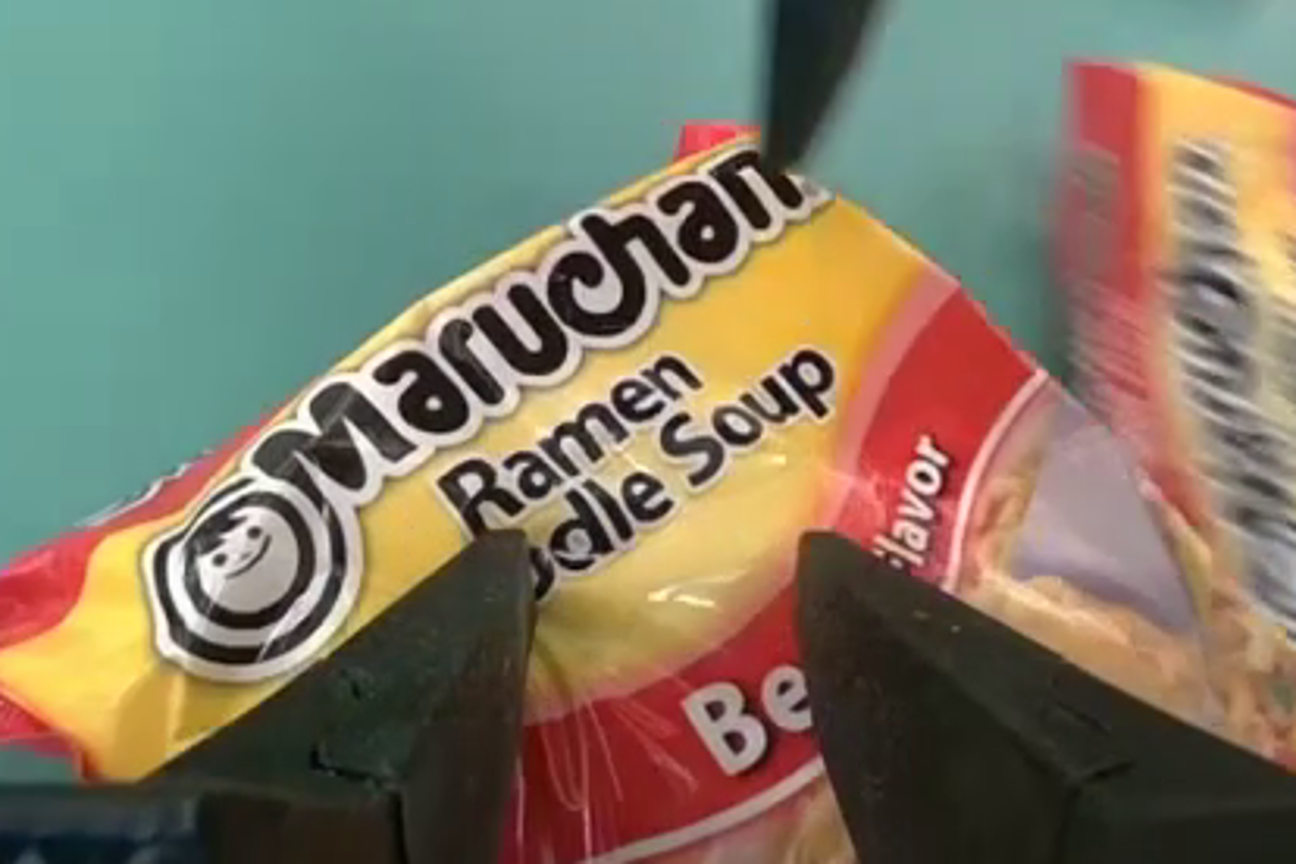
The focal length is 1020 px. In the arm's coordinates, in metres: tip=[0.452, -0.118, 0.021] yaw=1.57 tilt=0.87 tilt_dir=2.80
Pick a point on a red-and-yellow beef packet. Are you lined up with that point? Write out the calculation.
Red-and-yellow beef packet: at (561, 530)
Where the gripper would land, going straight down: (662, 576)
Gap right in the picture: about -0.011 m
Gap up in the picture: about 0.005 m
Picture right, in the arm's axes = (cos(yaw), sin(yaw)) = (cos(1.57), sin(1.57)) = (0.001, 1.000)
Picture up, in the arm's axes = (-sin(yaw), cos(yaw)) = (-1.000, 0.001)
Move = gap right * picture right + gap up * picture up = -0.011 * (0.001, 1.000) + 0.005 * (-1.000, 0.001) = (-0.005, -0.011) m
New position = tip + move = (0.452, -0.118) + (-0.005, -0.011) = (0.447, -0.129) m
Length of the move = sqrt((-0.005)^2 + (-0.011)^2) = 0.012 m
Lined up (within 0.02 m)? 0.012 < 0.02, so yes
